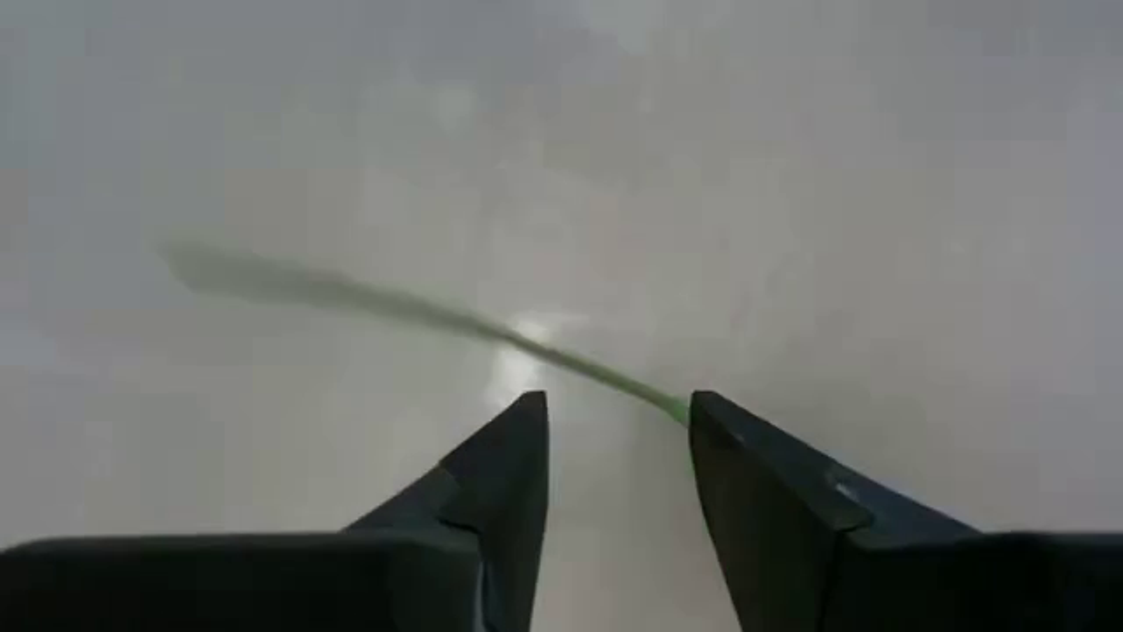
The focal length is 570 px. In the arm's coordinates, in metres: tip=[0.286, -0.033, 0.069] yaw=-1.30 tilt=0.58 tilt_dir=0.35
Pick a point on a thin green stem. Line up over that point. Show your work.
Thin green stem: pixel (579, 366)
Going straight down, the gripper lands at: (612, 433)
Offset right in the picture ≈ -0.011 m
Offset up in the picture ≈ 0.022 m
Picture right, in the arm's axes = (cos(yaw), sin(yaw)) = (cos(-1.30), sin(-1.30)) = (0.267, -0.964)
Picture up, in the arm's axes = (-sin(yaw), cos(yaw)) = (0.964, 0.267)
Move = offset right · picture right + offset up · picture up = -0.011 · (0.267, -0.964) + 0.022 · (0.964, 0.267) = (0.018, 0.016) m
Goal = tip + move = (0.286, -0.033) + (0.018, 0.016) = (0.304, -0.017) m
Distance to move = √(0.018² + 0.016²) = 0.024 m
Lined up before the move (within 0.02 m)? 0.024 ≥ 0.02, so no
